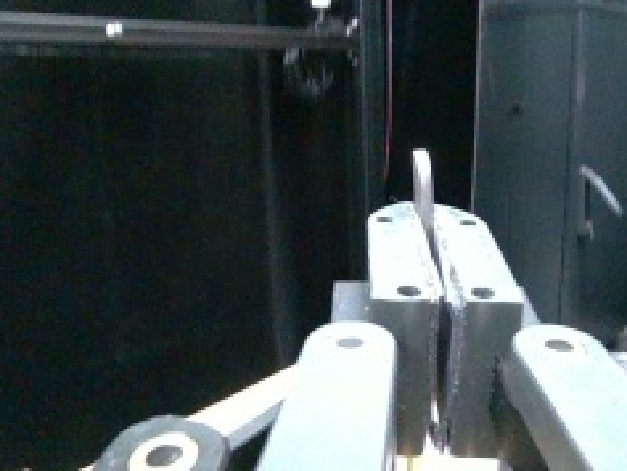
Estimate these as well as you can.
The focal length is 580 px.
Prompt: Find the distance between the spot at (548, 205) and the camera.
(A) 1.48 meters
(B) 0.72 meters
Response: A

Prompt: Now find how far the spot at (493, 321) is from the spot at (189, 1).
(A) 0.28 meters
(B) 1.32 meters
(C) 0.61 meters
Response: B

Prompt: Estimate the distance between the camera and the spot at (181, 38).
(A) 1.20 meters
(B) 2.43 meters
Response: A

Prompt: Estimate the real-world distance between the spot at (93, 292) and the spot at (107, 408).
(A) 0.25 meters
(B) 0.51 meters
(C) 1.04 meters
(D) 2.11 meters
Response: A

